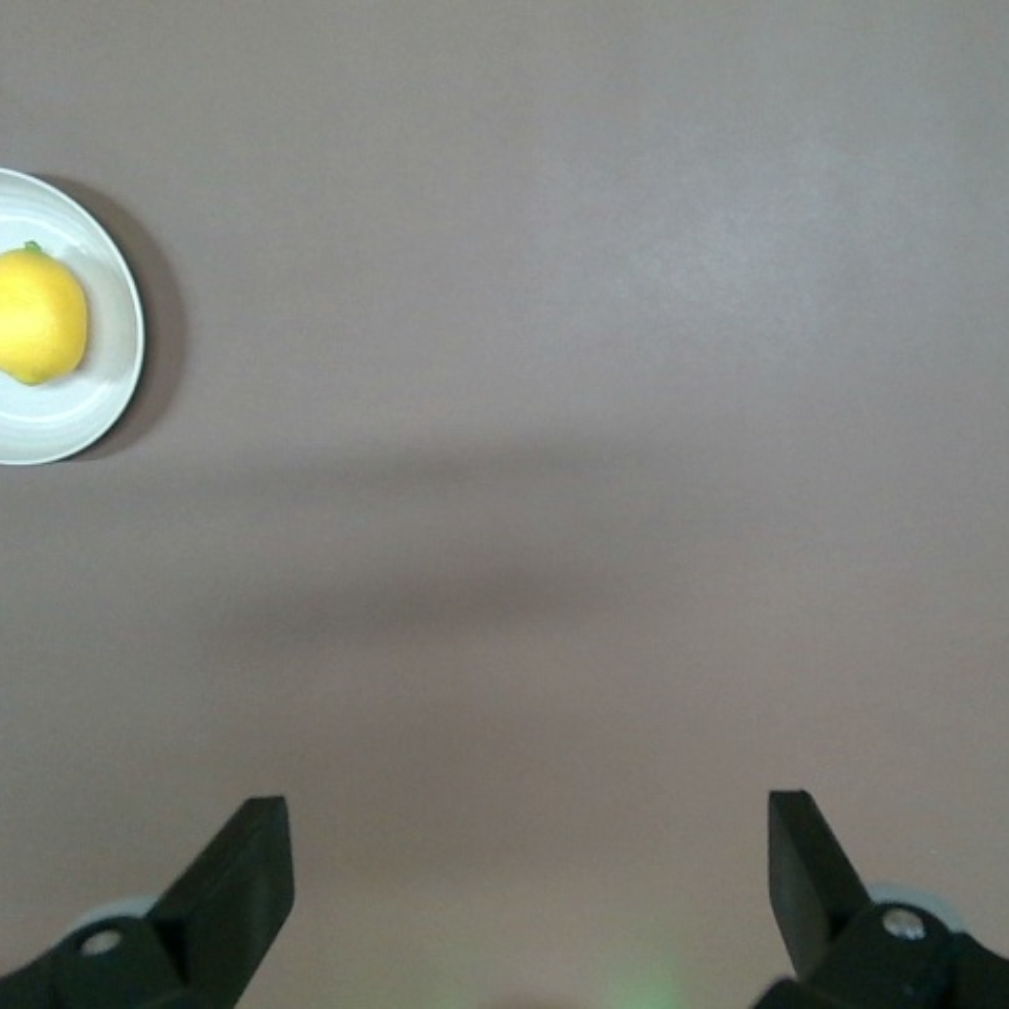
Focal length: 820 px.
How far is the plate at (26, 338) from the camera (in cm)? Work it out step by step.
Actual size ~ 19.6 cm
Opposite edges: (26, 175), (26, 463)
Size in the image = 463 - 175 = 288 px
Distance from the camera = focal length * actual size / size in the image = 820 * 19.6 / 288 = 55.8 cm
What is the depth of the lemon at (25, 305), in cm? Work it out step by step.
Actual size ~ 8.2 cm
Opposite edges: (4, 252), (54, 377)
Size in the image = sqrt((54 - 4)**2 + (377 - 252)**2) = 135 px
Distance from the camera = focal length * actual size / size in the image = 820 * 8.2 / 135 = 49.8 cm
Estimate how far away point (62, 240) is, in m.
0.55
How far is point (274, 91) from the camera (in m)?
0.54
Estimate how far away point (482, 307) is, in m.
0.56
